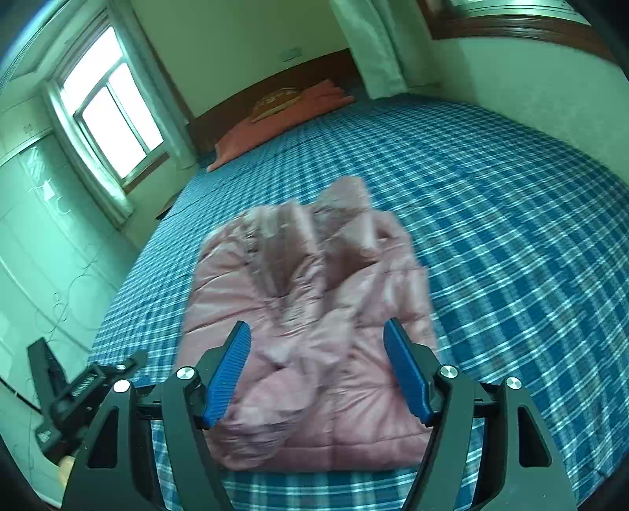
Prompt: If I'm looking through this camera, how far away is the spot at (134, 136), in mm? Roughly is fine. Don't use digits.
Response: One thousand six hundred sixteen millimetres

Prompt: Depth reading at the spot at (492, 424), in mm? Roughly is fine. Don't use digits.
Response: Fifty-one millimetres

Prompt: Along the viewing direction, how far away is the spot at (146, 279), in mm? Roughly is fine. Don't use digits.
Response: Five hundred sixty-nine millimetres

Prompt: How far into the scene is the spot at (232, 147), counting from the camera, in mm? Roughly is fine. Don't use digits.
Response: One thousand three hundred fifty-nine millimetres

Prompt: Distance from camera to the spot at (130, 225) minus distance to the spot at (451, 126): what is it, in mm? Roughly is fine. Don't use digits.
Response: One thousand five hundred seventy-six millimetres

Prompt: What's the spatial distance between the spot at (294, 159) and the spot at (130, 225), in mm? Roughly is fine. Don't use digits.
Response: Two thousand four hundred forty-nine millimetres

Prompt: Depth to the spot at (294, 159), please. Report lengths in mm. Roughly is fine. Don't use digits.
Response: Seven hundred thirty-six millimetres

